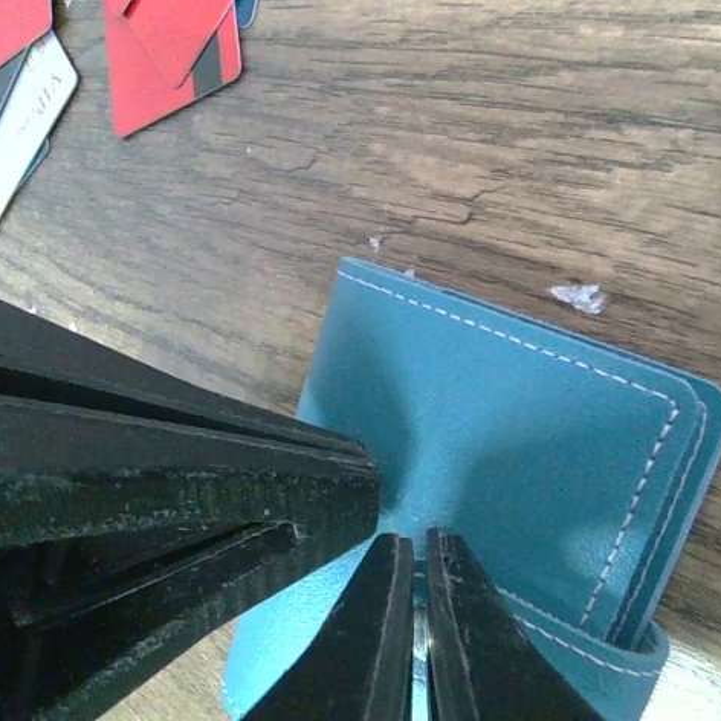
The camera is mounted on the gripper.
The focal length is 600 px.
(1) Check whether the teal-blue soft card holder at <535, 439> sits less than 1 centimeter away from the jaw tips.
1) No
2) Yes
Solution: 1)
